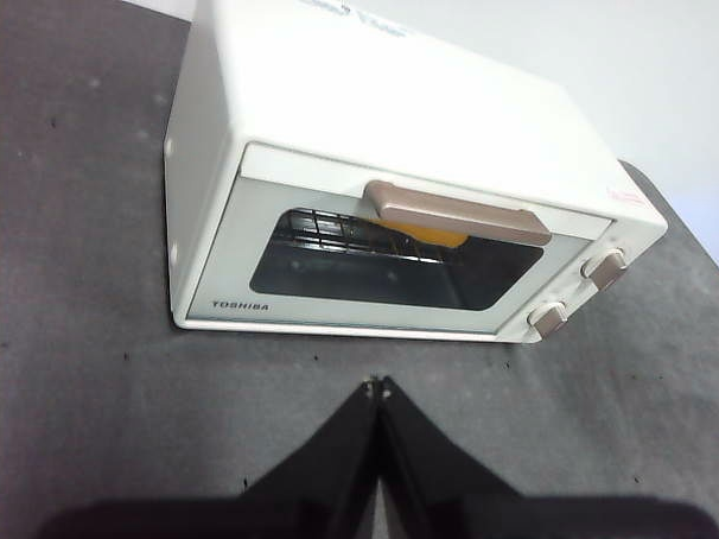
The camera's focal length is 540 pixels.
Lateral shift needed to align the end effector with the beige handle? A rough figure will do. Reply in plain English.
Answer: In the left-right direction, the beige handle is displaced from the claw by 5 cm right.
How far ahead, along the approach direction, is the beige handle from the gripper fingers? A rough figure will do. Reply in plain English.
Answer: Only counting the approach direction, the beige handle is forward of the fingertip plane by 21 cm.
